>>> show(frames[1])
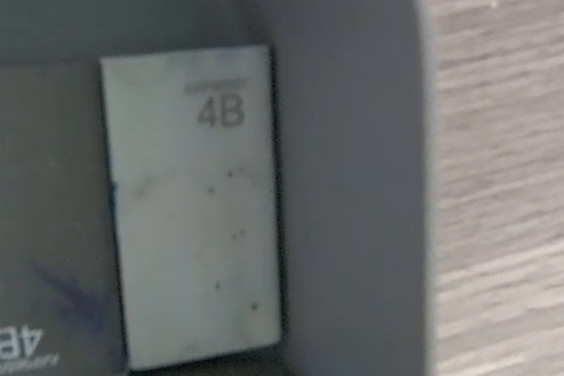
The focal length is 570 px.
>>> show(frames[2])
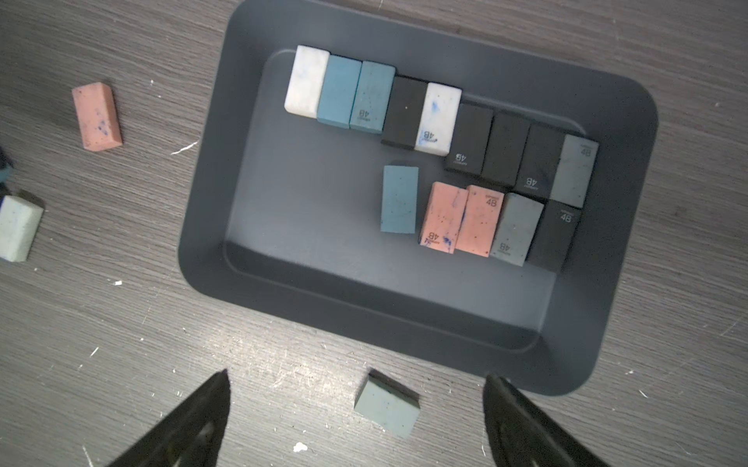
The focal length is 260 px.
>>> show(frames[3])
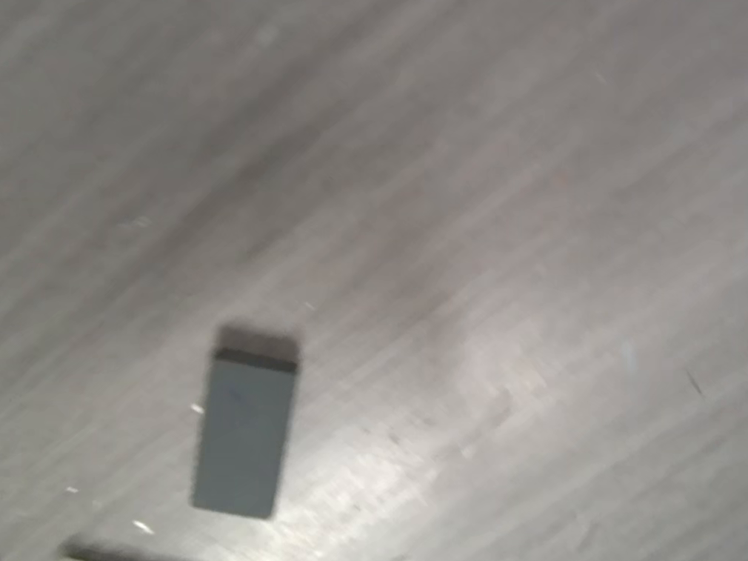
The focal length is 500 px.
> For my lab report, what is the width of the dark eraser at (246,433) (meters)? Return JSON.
{"value_m": 0.025}
